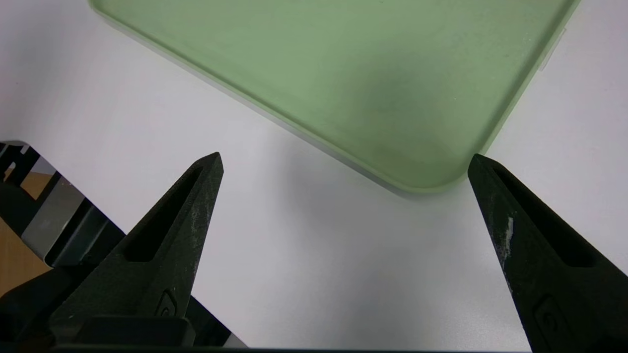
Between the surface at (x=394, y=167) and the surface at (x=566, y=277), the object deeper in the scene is the surface at (x=394, y=167).
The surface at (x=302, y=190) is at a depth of 226 mm.
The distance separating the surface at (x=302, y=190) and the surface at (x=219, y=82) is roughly 107 mm.
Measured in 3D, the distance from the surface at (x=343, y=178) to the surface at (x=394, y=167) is 35 mm.
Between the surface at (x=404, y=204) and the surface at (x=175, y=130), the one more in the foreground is the surface at (x=404, y=204).
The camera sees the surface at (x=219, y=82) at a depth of 249 mm.
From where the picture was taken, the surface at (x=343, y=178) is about 220 mm away.
